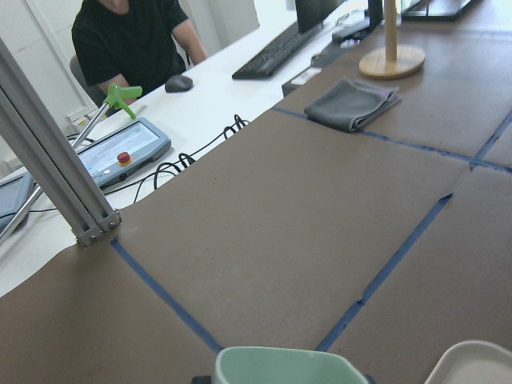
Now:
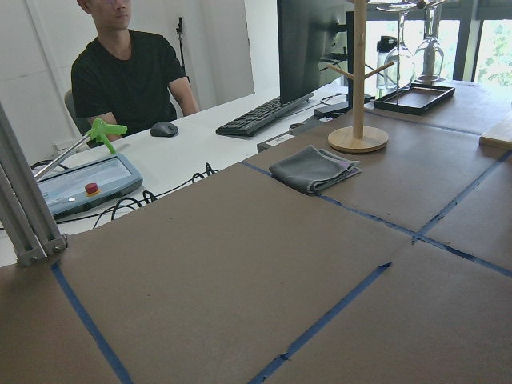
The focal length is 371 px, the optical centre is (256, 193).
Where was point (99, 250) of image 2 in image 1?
[152, 220]
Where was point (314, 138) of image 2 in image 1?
[343, 69]
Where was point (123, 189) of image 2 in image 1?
[154, 154]
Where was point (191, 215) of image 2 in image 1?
[233, 172]
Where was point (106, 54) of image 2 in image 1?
[104, 10]
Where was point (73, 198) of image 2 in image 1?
[107, 170]
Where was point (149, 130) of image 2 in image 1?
[163, 87]
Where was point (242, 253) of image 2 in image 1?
[295, 204]
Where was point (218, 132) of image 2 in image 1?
[235, 77]
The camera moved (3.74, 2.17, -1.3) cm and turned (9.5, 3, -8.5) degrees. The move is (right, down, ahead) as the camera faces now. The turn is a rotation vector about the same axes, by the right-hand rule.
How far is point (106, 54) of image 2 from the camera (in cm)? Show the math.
In image 1: (104, 10)
Lens distortion: small
Corrected for the turn = (104, 10) rotated by (-9.5, -3, 8.5) degrees = (115, 58)
Parallax in x = 115 - 106 = 9 px, too small to triangulate
Depth by eye: about 143.3 cm
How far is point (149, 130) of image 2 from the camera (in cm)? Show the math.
In image 1: (163, 87)
Lens distortion: small
Corrected for the turn = (163, 87) rotated by (-9.5, -3, 8.5) degrees = (158, 136)
Parallax in x = 158 - 149 = 9 px, too small to triangulate
Depth by eye: about 133.7 cm
